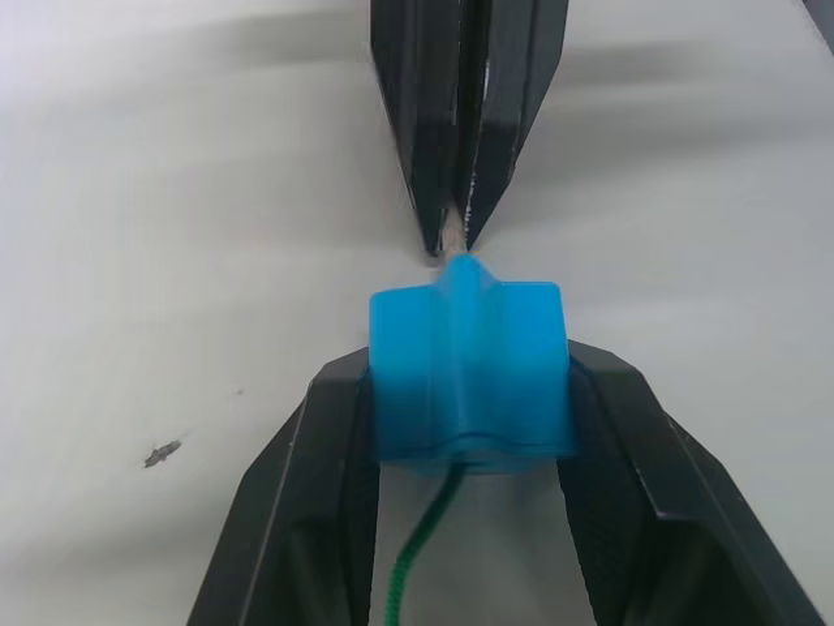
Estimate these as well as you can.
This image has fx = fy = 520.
Give your best guess for how wide the blue block at <469, 352> is.
Approximately 1.2 inches.
